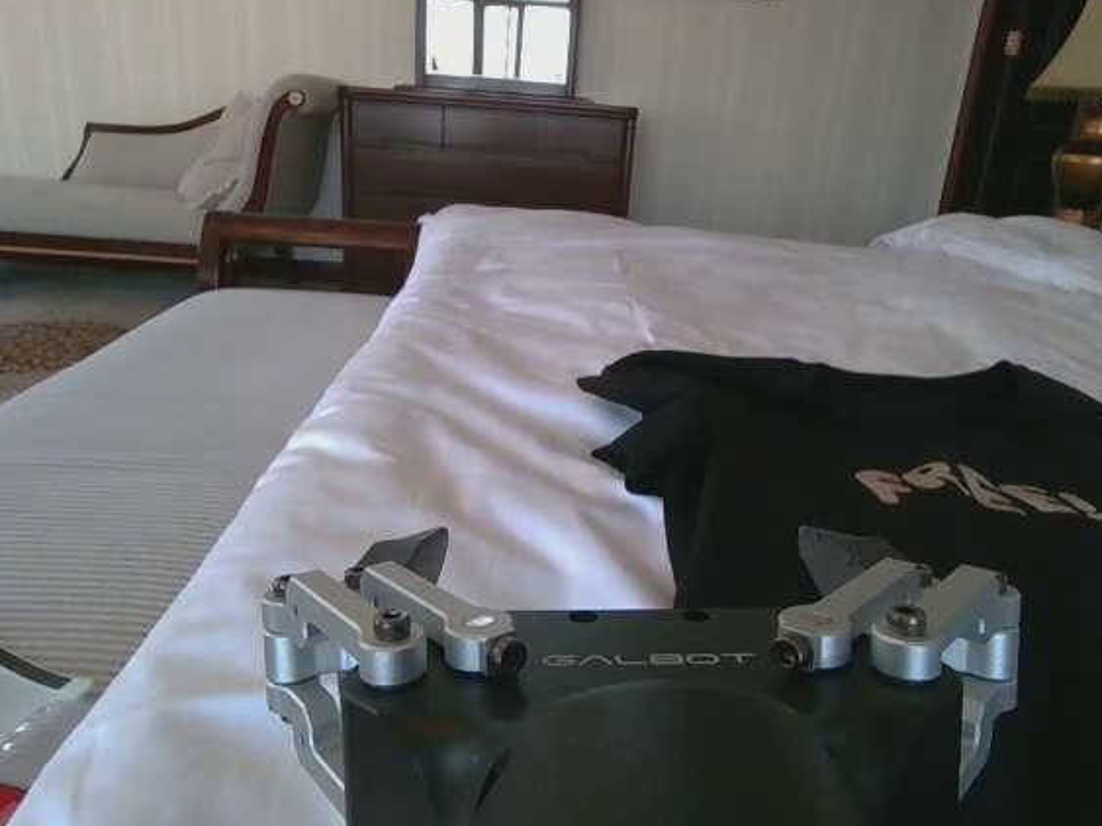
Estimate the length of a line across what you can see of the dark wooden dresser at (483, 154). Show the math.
Actual size ≈ 112.7 cm
Edges: (343, 154), (631, 154)
Size in the image = 631 − 343 = 288 px
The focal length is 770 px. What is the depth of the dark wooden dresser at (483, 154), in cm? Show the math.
Depth = focal length × actual size ÷ size in the image = 770 × 112.7 ÷ 288 = 301.3 cm
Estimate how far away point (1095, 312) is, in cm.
107.0
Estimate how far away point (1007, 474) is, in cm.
56.6
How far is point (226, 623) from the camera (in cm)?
34.3
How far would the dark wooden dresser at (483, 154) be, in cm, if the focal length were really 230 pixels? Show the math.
Depth = focal length × actual size ÷ size in the image = 230 × 112.7 ÷ 288 = 90.0 cm
